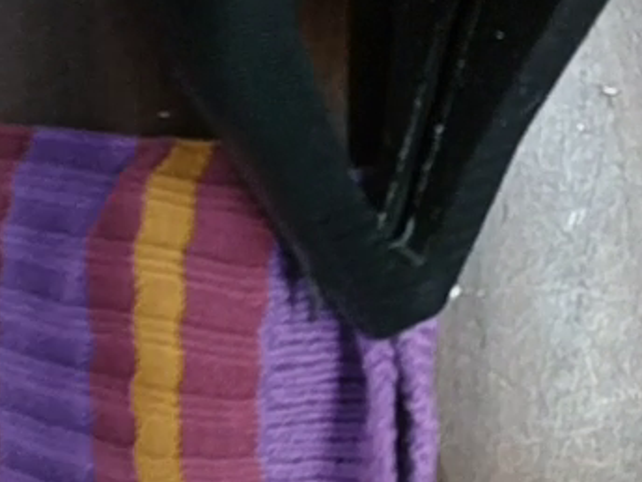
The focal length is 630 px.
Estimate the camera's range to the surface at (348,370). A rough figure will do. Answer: 11 centimetres.
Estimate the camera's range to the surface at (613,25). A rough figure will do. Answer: 11 centimetres.
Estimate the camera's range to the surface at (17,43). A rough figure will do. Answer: 11 centimetres.
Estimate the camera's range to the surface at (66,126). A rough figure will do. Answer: 11 centimetres.
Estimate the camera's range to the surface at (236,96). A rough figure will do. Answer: 6 centimetres.
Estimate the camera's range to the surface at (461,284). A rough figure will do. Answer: 11 centimetres.
